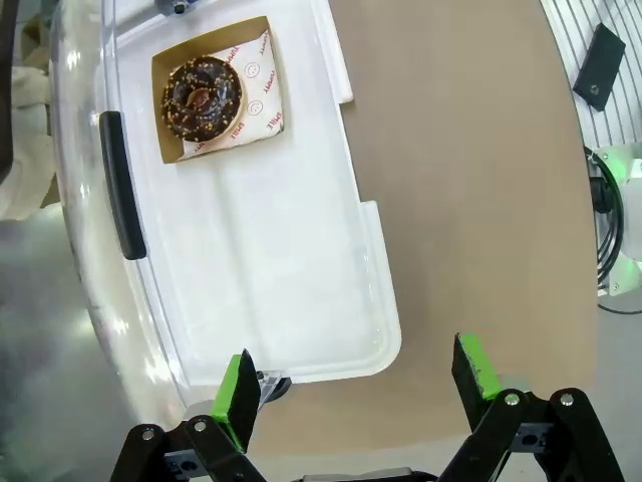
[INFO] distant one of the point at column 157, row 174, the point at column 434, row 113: The point at column 157, row 174.
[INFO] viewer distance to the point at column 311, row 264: 379 mm.
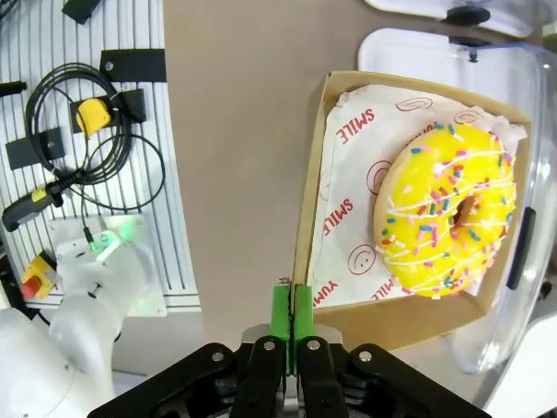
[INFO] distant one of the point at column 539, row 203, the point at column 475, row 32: The point at column 475, row 32.
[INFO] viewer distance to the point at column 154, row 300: 667 mm.
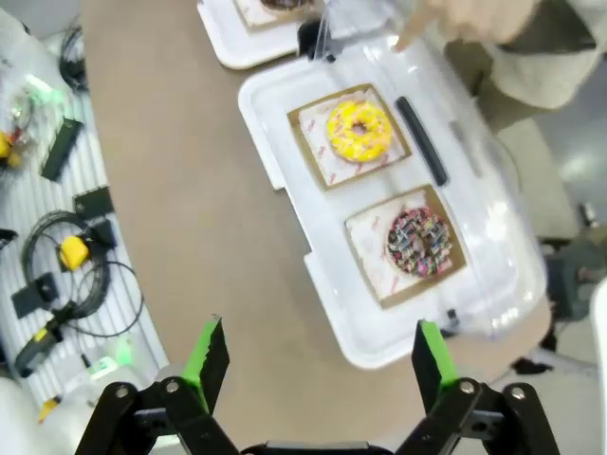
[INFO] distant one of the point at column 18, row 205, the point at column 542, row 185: The point at column 542, row 185.
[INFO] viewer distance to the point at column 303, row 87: 498 mm.
